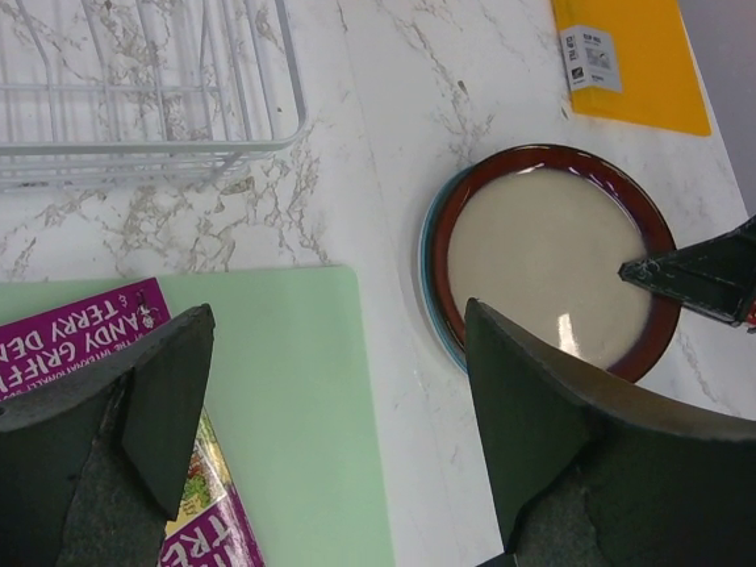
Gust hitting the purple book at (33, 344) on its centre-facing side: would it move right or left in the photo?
Left

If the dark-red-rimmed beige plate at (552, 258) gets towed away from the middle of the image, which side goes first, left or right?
Right

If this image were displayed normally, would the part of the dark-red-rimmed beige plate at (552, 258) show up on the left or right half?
Right

